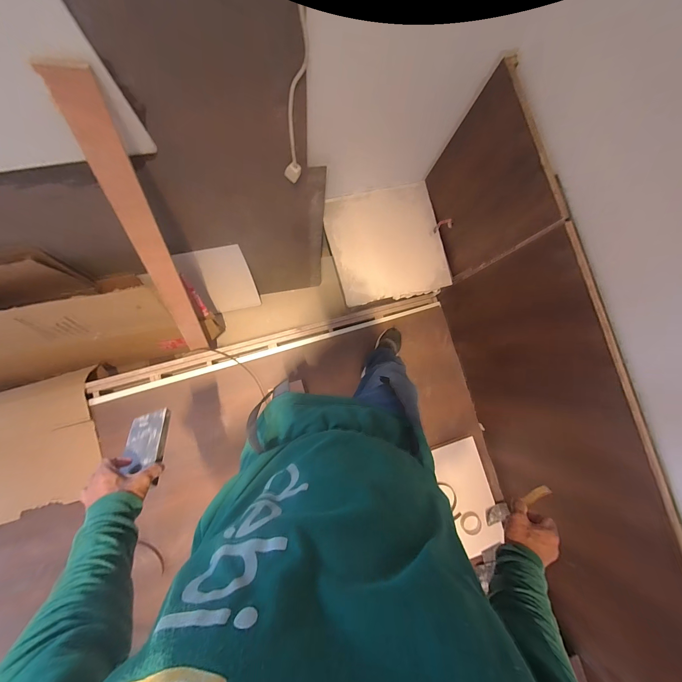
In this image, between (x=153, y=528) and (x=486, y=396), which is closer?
(x=153, y=528)

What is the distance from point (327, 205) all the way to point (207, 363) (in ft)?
2.715

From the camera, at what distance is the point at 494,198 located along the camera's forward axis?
887mm

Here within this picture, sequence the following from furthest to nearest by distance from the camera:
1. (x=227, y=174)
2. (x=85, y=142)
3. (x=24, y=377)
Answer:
(x=24, y=377), (x=227, y=174), (x=85, y=142)

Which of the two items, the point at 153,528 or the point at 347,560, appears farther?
the point at 153,528

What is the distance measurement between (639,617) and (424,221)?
1.421 m

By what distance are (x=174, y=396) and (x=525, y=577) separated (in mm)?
1248

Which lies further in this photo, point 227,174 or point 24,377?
point 24,377

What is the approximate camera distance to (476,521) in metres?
1.228

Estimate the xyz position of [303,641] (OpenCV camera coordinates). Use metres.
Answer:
(-0.021, 0.169, 0.161)

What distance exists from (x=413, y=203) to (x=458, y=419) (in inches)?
38.07

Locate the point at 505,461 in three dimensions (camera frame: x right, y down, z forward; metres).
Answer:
(0.704, 0.514, 1.224)

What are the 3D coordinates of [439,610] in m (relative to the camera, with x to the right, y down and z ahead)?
(0.065, 0.178, 0.190)

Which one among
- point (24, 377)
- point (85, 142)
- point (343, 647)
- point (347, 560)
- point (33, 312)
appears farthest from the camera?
point (24, 377)

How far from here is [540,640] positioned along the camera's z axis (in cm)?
35.1

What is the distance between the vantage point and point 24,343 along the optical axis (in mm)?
1176

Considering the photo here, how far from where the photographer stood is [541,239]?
0.781 m

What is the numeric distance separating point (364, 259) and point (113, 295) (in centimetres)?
95.4

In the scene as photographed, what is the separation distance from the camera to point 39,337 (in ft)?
3.819

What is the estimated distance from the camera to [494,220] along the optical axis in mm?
919

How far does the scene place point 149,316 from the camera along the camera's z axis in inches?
46.24

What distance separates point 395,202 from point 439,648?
1.298m

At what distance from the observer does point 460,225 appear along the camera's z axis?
106.4 cm
